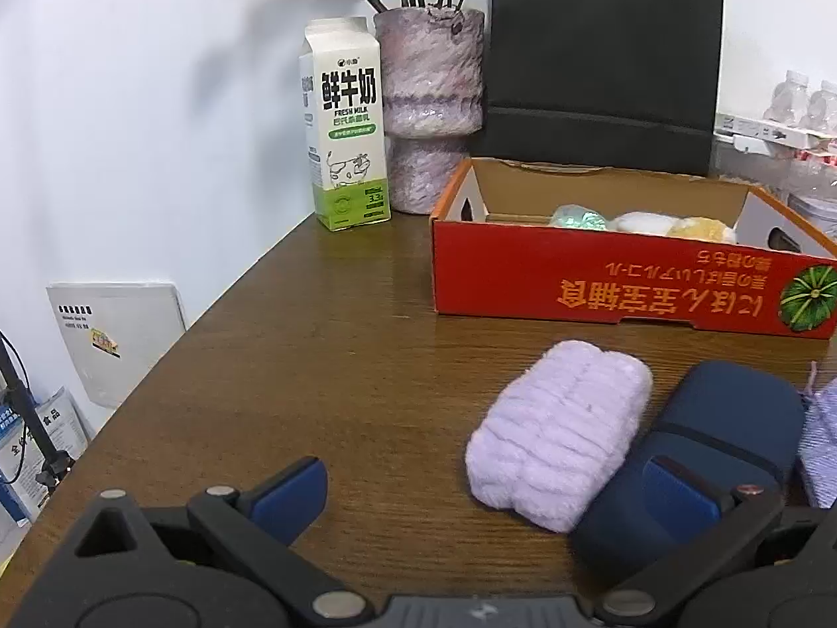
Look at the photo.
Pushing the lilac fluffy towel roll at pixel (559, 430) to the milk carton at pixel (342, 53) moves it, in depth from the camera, farther
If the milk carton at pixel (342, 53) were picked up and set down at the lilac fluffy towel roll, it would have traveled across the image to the right.
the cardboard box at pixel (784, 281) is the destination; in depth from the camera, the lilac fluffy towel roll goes farther
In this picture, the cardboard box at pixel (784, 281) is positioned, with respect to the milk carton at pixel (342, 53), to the right.
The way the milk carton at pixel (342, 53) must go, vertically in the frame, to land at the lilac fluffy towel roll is down.
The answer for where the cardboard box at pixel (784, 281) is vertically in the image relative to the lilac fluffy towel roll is up.
